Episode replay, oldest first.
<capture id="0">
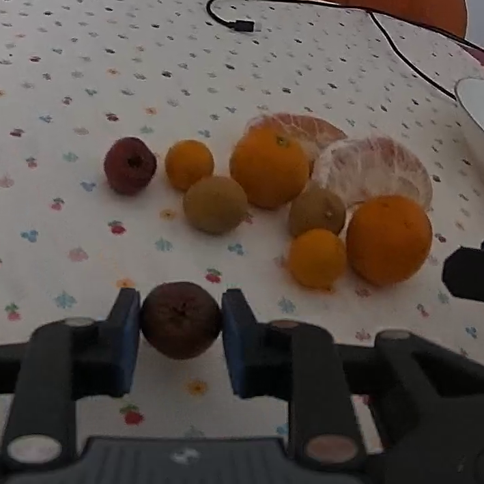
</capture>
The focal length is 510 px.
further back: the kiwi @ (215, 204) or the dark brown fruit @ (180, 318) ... the kiwi
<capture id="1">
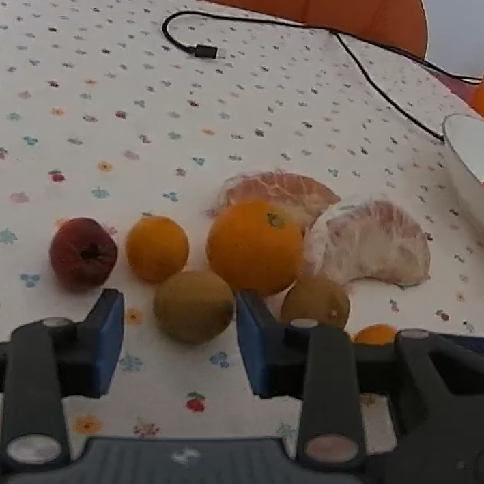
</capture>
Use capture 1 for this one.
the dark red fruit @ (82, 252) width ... 1 inch
